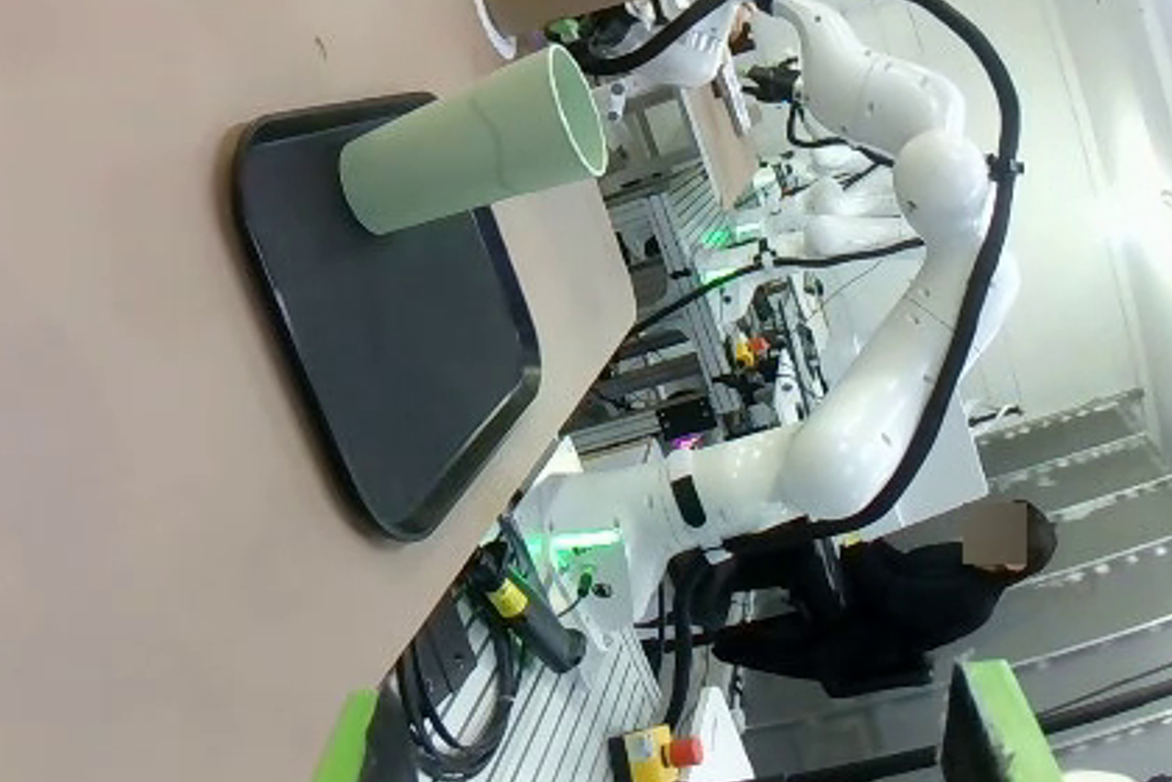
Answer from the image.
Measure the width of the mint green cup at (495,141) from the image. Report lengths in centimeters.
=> About 7.1 cm.
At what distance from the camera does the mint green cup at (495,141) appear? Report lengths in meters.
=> About 0.590 m.
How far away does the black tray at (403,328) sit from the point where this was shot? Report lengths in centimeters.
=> About 65.9 cm.
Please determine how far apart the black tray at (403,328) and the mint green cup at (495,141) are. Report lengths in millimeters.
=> About 149 mm.
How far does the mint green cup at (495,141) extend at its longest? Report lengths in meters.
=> About 0.171 m.
